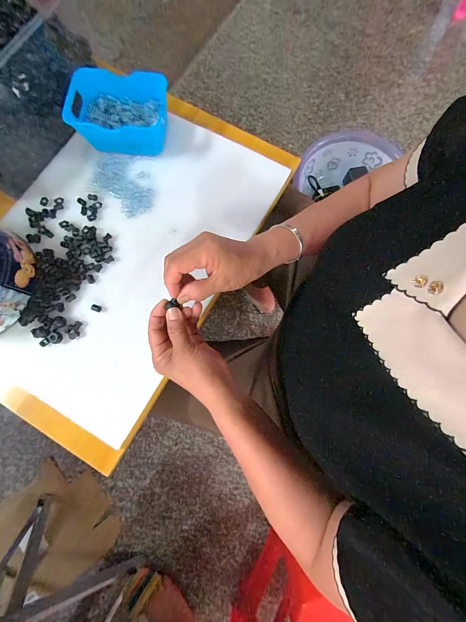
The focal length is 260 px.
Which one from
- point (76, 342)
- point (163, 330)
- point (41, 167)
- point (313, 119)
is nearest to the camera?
point (163, 330)

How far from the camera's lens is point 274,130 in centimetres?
104.4

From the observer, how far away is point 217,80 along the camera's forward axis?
1.05m

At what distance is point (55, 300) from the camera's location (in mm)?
391

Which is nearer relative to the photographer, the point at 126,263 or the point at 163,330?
the point at 163,330

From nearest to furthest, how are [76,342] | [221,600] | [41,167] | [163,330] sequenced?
[163,330] < [76,342] < [41,167] < [221,600]

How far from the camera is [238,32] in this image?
1.08 meters

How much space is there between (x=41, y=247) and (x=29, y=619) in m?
0.73

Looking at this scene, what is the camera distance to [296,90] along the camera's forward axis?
3.459 ft

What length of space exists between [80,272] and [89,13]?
1.29 metres

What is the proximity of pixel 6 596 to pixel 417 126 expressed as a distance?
2.12 m

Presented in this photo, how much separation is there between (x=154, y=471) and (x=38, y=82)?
952 mm

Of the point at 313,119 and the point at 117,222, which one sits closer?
the point at 117,222

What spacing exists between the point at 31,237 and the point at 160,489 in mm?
793

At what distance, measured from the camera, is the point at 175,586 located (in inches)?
29.35

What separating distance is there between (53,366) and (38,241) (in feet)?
0.67

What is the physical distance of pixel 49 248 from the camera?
0.41m

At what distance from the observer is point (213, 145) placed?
1.444 feet

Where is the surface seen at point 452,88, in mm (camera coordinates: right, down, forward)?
(951, -963, 1105)

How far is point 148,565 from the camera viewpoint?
2.463 feet

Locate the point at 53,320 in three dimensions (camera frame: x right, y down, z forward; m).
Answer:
(-0.271, 0.015, 0.385)

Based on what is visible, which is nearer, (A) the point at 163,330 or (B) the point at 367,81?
(A) the point at 163,330

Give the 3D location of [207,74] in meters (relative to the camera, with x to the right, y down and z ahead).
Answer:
(-0.103, -0.964, 1.042)
